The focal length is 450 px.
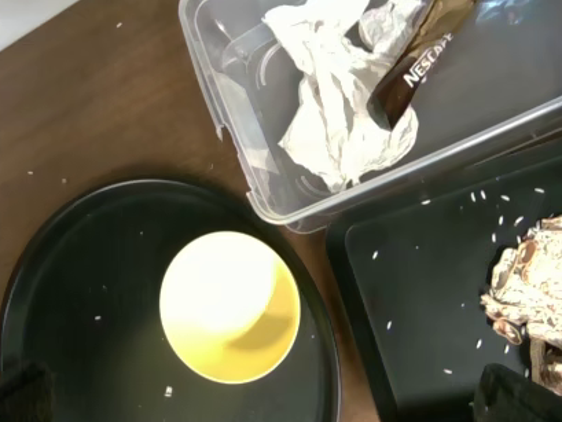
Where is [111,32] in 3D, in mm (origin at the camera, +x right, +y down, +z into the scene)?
(-178, -187, 462)

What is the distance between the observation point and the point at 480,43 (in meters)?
0.359

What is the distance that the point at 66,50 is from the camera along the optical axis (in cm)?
47.8

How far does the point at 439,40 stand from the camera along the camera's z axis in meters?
0.318

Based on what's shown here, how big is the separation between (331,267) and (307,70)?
161 millimetres

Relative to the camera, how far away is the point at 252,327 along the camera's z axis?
0.387 meters

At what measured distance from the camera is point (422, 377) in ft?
1.154

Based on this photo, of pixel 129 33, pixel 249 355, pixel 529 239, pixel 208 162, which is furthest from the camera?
pixel 129 33

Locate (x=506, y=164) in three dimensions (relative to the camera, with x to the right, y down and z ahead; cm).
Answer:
(16.9, -3.5, 34.4)

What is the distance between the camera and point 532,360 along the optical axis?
329mm

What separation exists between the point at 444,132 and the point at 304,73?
12.2cm

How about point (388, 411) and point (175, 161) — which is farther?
point (175, 161)

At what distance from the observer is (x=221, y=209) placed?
1.341 feet

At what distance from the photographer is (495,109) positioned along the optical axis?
0.353m

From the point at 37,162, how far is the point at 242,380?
328mm

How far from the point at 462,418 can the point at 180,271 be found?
0.255 m

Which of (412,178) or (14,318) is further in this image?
(14,318)

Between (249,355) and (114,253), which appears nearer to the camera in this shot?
(249,355)

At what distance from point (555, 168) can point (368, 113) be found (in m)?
0.144

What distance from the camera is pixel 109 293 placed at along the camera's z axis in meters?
0.437

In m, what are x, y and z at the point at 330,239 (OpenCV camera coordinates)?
(0.041, 0.024, 0.374)

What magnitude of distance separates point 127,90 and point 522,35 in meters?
0.358

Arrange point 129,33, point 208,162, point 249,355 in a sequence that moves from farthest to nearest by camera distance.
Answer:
point 129,33
point 208,162
point 249,355
